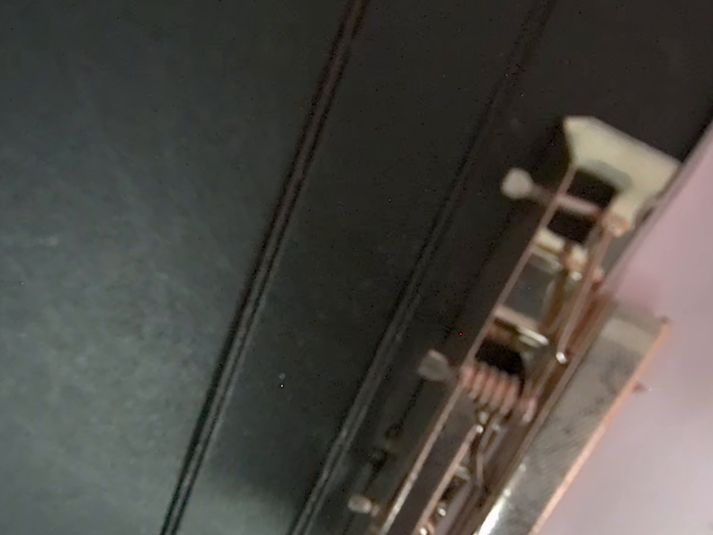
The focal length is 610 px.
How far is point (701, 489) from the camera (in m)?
0.095
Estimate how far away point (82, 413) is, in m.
0.085
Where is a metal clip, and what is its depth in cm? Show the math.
Location: (519, 396)
Edges: (420, 377), (583, 459)
Apparent size = √((583 - 420)² + (459 - 377)²) = 182 px
True size ≈ 2.4 cm
Depth = focal length · true size / apparent size = 610 · 2.4 / 182 = 8.0 cm
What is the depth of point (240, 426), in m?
0.086
